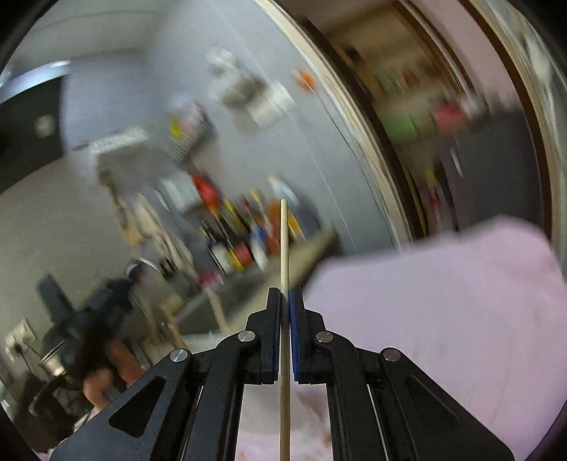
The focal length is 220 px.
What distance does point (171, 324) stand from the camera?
654 millimetres

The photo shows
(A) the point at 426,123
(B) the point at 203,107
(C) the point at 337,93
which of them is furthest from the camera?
(A) the point at 426,123

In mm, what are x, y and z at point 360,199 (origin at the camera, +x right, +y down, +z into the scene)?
(265, -124, 693)

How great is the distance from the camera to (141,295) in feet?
2.317

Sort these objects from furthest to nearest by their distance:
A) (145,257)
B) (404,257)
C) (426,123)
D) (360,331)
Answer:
(426,123)
(145,257)
(404,257)
(360,331)

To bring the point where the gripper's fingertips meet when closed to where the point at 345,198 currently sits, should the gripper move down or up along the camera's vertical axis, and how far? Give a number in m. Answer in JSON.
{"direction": "up", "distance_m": 0.168}

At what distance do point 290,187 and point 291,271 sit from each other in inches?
13.52

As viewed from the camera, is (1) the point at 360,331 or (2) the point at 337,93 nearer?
(1) the point at 360,331

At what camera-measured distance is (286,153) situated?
0.748 meters

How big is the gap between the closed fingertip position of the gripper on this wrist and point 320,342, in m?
0.054

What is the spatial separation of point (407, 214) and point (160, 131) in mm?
1185

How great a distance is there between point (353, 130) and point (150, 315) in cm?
89.5

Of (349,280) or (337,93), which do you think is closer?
(349,280)

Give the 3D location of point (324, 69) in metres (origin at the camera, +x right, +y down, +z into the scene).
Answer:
(0.139, -0.538, 0.539)

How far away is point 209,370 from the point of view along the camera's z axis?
2.41 inches

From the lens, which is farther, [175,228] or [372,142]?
[175,228]

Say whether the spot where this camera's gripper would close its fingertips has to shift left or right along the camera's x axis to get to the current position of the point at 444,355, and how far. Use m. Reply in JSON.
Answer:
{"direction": "right", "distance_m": 0.181}

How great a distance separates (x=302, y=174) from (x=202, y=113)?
1.798 feet

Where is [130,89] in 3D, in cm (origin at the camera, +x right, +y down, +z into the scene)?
(-82.1, -80.4, 76.3)

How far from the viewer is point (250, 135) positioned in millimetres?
782

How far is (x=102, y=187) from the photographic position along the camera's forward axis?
0.649 meters

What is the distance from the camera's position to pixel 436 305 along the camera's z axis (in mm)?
231

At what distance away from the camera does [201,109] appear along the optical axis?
2.719 feet

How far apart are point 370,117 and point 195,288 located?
138.1cm

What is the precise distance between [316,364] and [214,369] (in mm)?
37

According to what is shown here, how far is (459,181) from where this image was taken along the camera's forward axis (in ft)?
2.775

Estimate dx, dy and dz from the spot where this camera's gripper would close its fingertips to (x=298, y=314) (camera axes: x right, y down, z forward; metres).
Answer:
(0.007, 0.000, -0.031)
